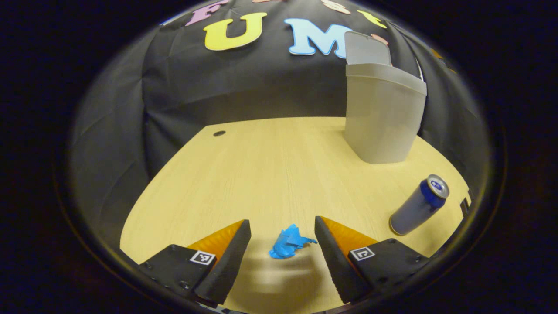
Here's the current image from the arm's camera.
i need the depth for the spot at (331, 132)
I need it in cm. The range from the camera to the spot at (331, 132) is 45.4cm.
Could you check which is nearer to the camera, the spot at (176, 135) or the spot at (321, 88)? Between the spot at (176, 135) and the spot at (321, 88), the one more in the foreground is the spot at (321, 88).
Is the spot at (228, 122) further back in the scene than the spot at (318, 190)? yes
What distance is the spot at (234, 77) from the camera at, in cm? Along the camera's viewing axis, the spot at (234, 77) is 48.7cm out.
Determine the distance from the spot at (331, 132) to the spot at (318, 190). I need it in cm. The distance of the spot at (331, 132) from the spot at (318, 190) is about 29.5cm.
